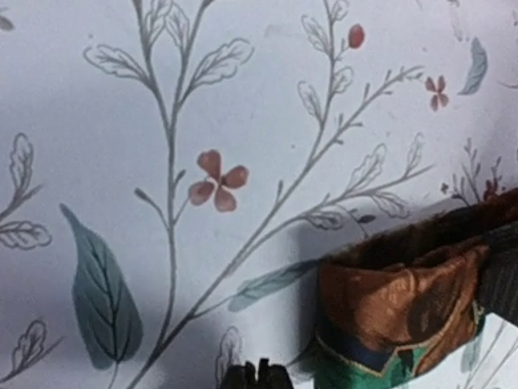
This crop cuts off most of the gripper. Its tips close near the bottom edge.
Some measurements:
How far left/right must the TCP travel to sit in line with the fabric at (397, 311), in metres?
right: 0.034 metres
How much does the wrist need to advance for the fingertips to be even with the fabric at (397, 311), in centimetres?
around 1.3 centimetres
